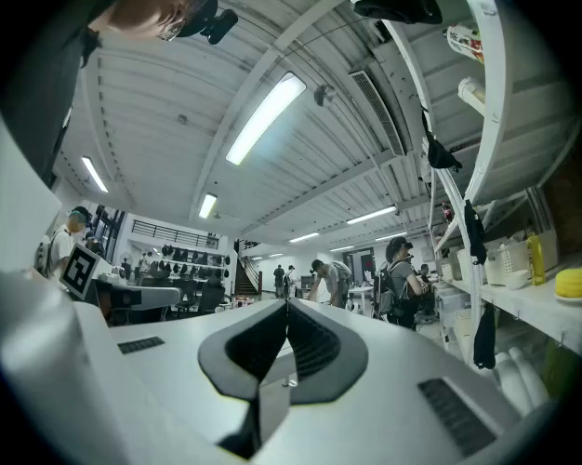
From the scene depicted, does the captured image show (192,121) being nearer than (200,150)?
Yes

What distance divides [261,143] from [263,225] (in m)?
2.446

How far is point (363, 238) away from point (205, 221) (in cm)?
522.5

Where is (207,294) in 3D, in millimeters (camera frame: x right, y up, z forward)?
(-1460, -1087, 2130)

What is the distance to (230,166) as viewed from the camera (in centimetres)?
203.6

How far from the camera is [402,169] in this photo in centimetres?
198.0

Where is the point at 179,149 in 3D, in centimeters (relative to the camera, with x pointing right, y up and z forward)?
(-164.7, 122.5, 155.6)

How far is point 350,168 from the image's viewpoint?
6.877 ft

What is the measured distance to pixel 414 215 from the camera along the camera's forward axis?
3.488 m

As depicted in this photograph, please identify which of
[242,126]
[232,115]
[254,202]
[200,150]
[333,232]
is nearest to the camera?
[232,115]

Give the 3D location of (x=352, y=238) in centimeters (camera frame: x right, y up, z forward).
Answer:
(223.3, -22.1, 478.6)

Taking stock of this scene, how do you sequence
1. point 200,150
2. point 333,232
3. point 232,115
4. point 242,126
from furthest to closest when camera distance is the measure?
point 333,232 > point 200,150 > point 242,126 > point 232,115

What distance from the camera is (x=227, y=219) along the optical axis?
3.988m

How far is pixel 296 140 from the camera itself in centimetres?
165.7

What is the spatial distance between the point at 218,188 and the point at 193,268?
2152 mm

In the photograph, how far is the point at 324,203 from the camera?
3187 millimetres

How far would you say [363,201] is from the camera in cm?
308.3

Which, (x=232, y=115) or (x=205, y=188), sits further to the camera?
(x=205, y=188)

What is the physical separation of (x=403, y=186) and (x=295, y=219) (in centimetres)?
283.7

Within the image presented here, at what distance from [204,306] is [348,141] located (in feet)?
11.252

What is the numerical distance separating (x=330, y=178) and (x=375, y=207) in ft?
6.086

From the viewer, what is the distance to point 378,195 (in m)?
2.834

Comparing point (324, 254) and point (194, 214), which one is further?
point (324, 254)
